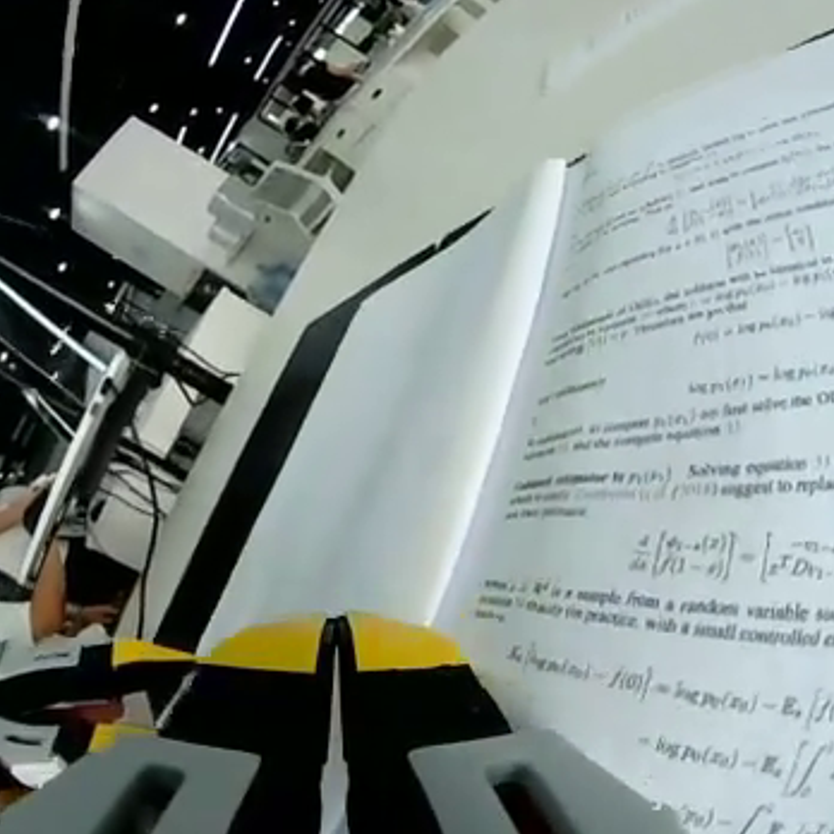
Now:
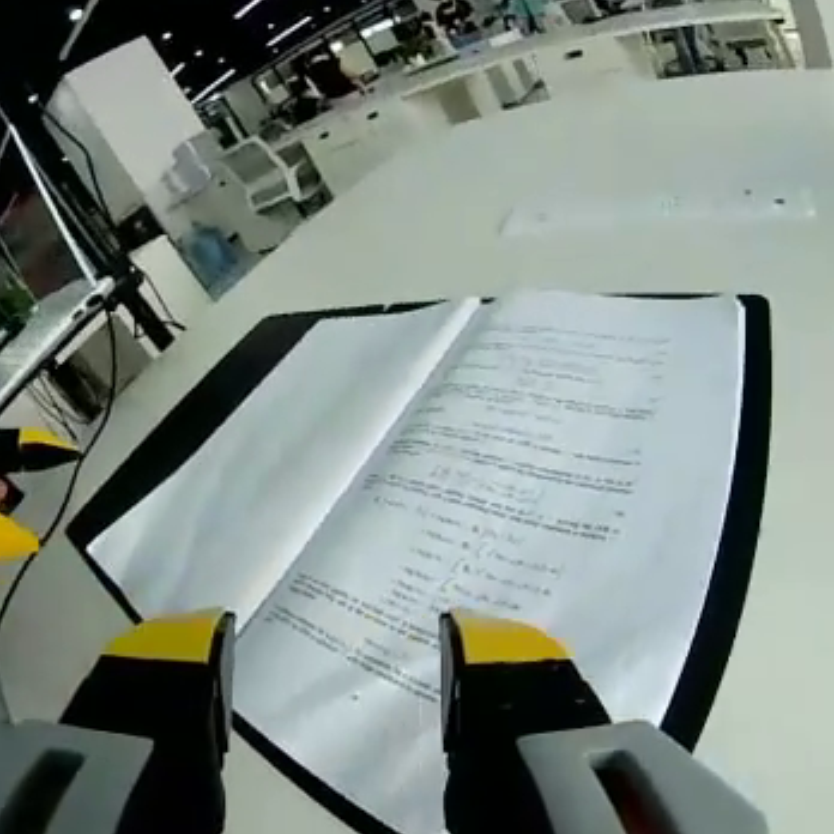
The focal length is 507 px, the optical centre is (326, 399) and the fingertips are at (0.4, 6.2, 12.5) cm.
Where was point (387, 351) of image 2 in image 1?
[457, 286]
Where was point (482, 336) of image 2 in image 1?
[610, 201]
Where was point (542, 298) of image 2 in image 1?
[660, 117]
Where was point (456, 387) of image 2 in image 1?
[611, 265]
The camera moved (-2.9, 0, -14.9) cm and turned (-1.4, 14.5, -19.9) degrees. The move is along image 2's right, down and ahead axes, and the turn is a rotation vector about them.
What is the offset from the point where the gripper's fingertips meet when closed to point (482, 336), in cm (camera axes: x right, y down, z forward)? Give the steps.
Same point in image 1: (610, 201)
Lens distortion: too large to triangulate
Depth by eye ≈ 30.3 cm
Right of the camera ≈ 9.7 cm
Down from the camera ≈ -3.9 cm
From the fingertips = (right, down, depth) - fingertips = (9.7, -3.9, 30.3) - (0.4, 6.2, 12.5) = (9.3, -10.1, 17.8) cm
Would the fingertips close on that exact spot? no
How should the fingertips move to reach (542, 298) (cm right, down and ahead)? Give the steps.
Same point in image 1: (660, 117)
Lens distortion: too large to triangulate
Depth by eye ≈ 30.1 cm
Right of the camera ≈ 13.9 cm
Down from the camera ≈ -6.5 cm
From the fingertips = (right, down, depth) - fingertips = (13.9, -6.5, 30.1) - (0.4, 6.2, 12.5) = (13.5, -12.7, 17.6) cm
Would the fingertips close on that exact spot? no
